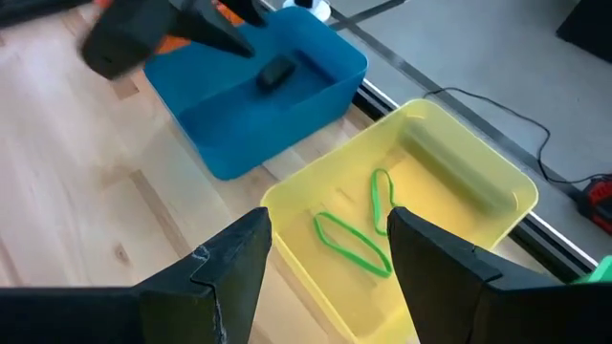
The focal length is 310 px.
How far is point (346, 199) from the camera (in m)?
0.291
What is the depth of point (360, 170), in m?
0.302
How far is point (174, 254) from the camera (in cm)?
25.6
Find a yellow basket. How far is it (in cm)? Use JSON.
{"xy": [466, 190], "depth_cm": 29.0}
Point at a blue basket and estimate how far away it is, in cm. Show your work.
Location: (241, 123)
Edges: (180, 126), (336, 35)
Apparent span = √((336 − 180)² + (126 − 35)²) = 181 px
True span ≈ 19.0 cm
Depth = focal length × true span ÷ apparent span = 310 × 19.0 ÷ 181 = 32.5 cm
